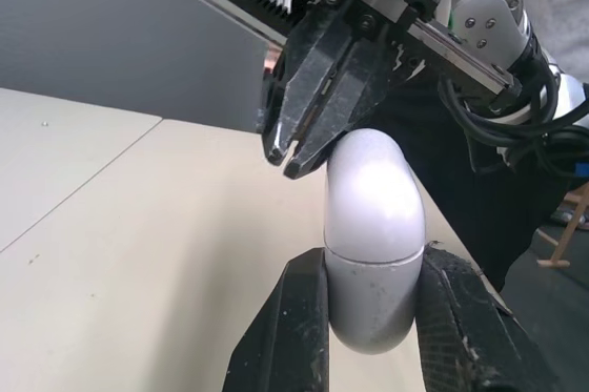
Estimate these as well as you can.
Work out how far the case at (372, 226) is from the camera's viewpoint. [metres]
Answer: Roughly 0.077 m.
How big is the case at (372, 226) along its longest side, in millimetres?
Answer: Roughly 49 mm.
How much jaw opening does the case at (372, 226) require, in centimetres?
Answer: Roughly 2.0 cm.
